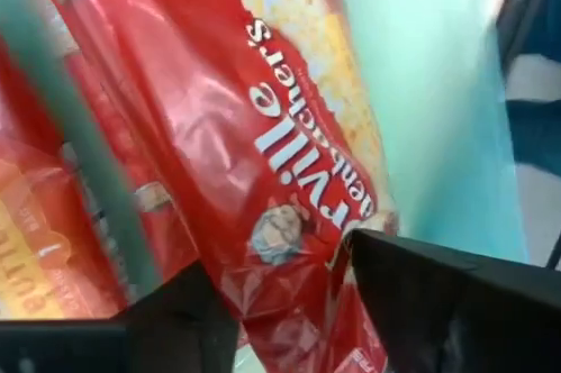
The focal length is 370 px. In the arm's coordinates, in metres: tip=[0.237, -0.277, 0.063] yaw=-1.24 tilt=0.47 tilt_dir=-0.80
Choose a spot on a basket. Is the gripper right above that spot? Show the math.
Basket: pixel (431, 103)
Where the gripper would land: (298, 247)
Offset right in the picture ≈ 0.108 m
Offset up in the picture ≈ 0.047 m
Picture right, in the arm's axes = (cos(yaw), sin(yaw)) = (cos(-1.24), sin(-1.24)) = (0.325, -0.946)
Picture up, in the arm's axes = (-sin(yaw), cos(yaw)) = (0.946, 0.325)
Move = offset right × picture right + offset up × picture up = 0.108 × (0.325, -0.946) + 0.047 × (0.946, 0.325) = (0.080, -0.087) m
Goal = tip + move = (0.237, -0.277) + (0.080, -0.087) = (0.317, -0.364) m
Length of the move = √(0.080² + (-0.087)²) = 0.118 m
Lined up (within 0.02 m)? 0.118 ≥ 0.02, so no
